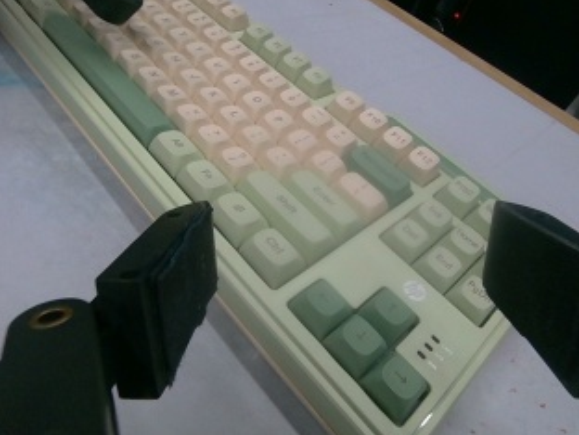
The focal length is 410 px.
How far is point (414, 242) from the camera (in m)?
0.181
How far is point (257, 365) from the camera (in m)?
0.156
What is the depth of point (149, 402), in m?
0.138
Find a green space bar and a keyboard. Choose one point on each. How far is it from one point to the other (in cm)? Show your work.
Green space bar: at (123, 95), depth ≈ 20.0 cm
Keyboard: at (221, 123), depth ≈ 20.8 cm
Gap in the image plane ≈ 4.9 cm
Depth gap = 20.8 − 20.0 = 0.8 cm
Total distance = √(gap in the image plane² + depth gap²) = √(4.9² + 0.8²) = 5.0 cm
